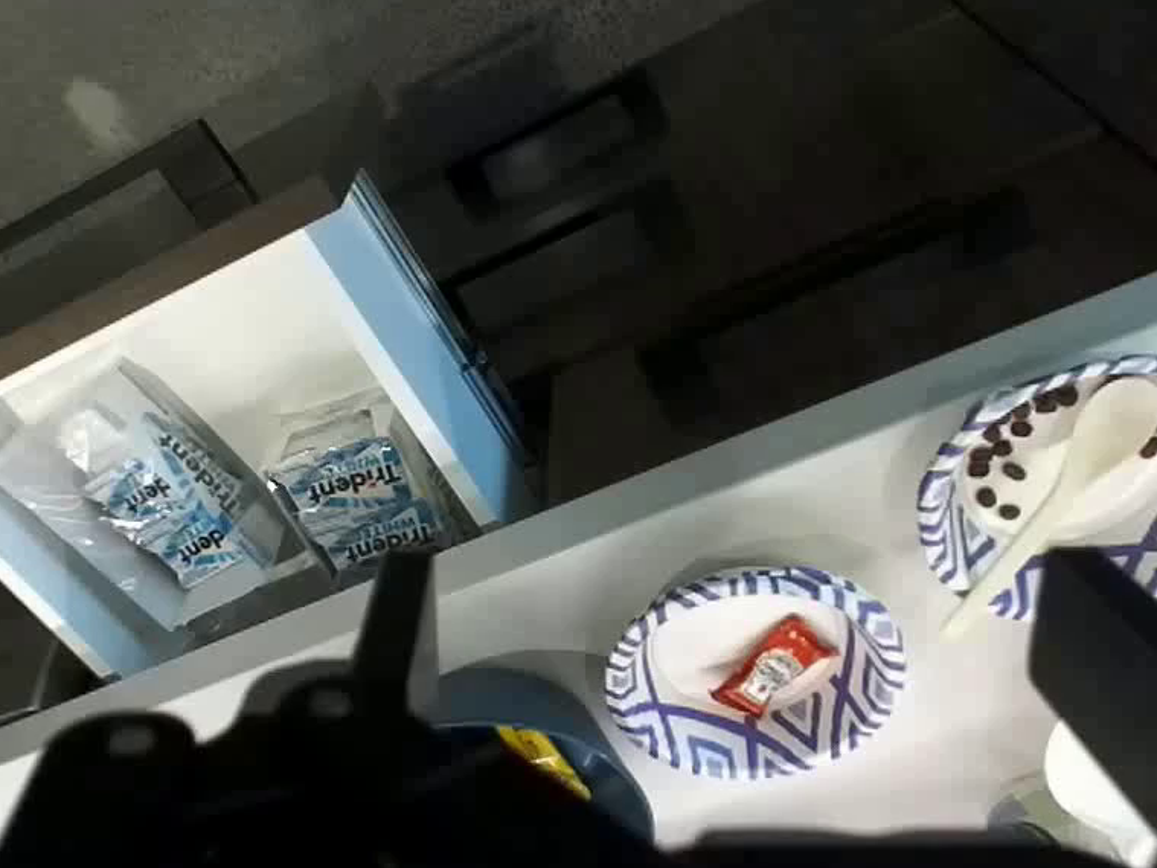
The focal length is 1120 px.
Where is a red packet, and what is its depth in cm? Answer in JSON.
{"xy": [775, 667], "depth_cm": 58.9}
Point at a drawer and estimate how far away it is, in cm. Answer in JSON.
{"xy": [403, 290], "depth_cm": 63.0}
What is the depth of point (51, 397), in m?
0.665
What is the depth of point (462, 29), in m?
1.241
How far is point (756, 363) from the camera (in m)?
0.616
